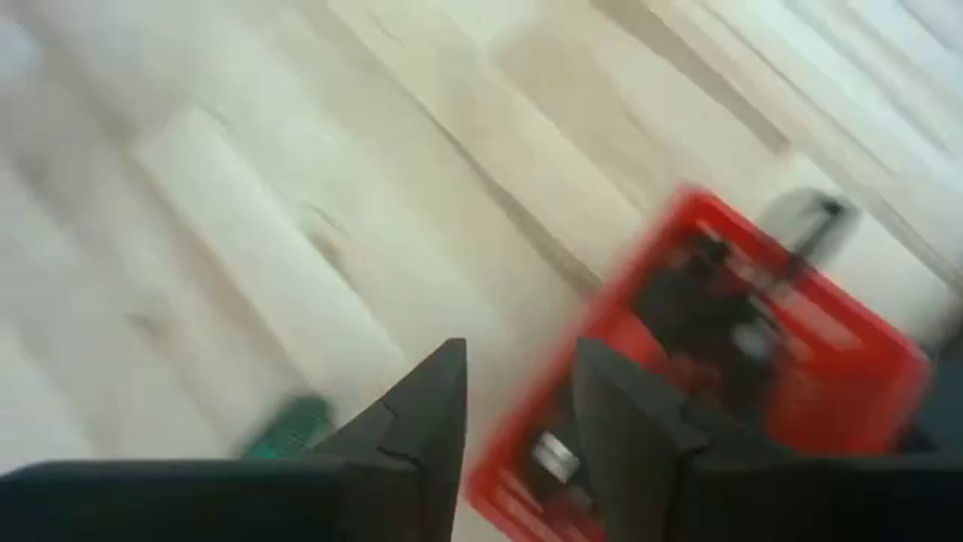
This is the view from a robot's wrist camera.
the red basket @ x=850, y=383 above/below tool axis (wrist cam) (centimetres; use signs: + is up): -6
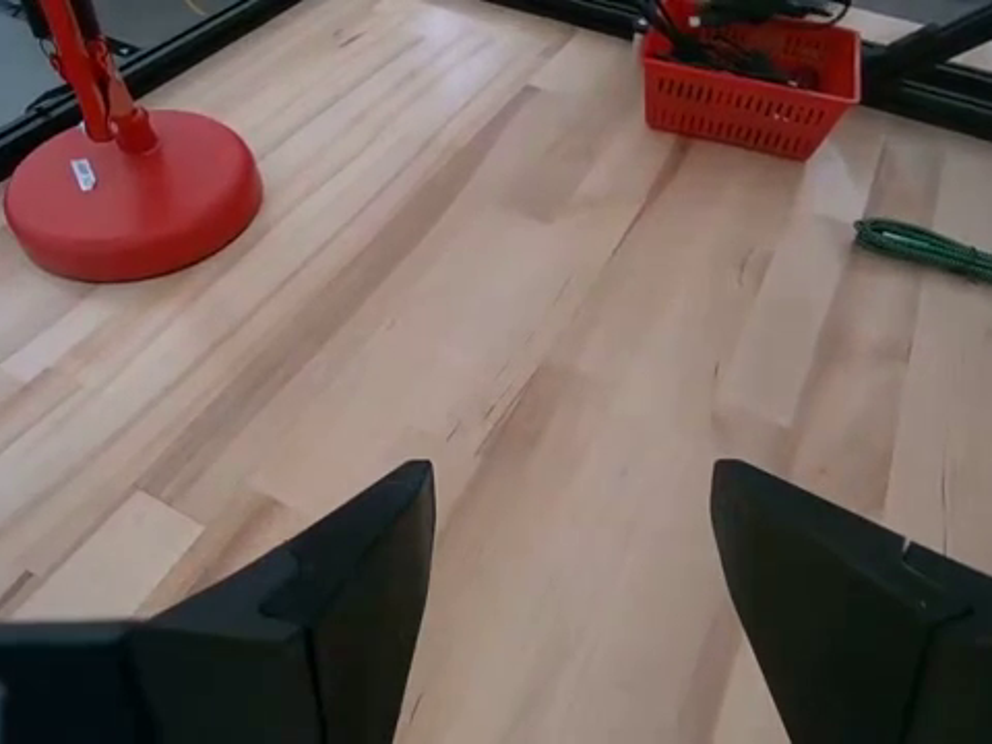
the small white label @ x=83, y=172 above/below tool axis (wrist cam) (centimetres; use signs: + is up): 3
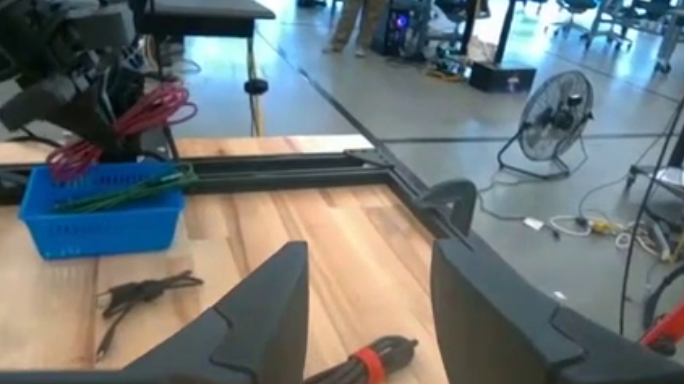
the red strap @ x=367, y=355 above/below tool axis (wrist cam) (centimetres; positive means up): -23
